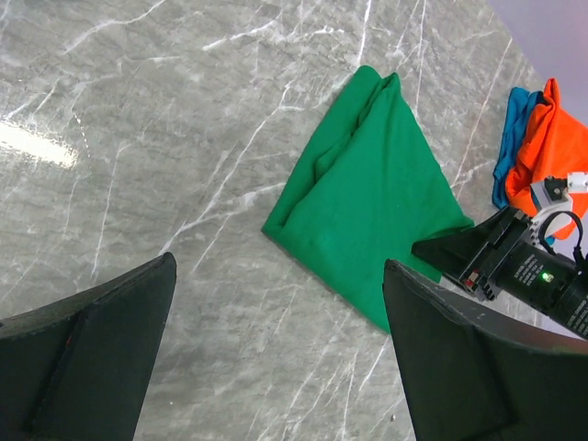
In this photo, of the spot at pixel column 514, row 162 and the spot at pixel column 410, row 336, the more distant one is the spot at pixel column 514, row 162.
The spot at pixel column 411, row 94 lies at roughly 454 mm from the camera.
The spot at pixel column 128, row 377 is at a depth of 108 mm.
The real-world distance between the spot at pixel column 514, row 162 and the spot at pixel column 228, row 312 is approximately 524 mm.
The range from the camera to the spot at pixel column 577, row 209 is 617 mm.
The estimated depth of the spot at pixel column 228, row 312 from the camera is 317 mm.
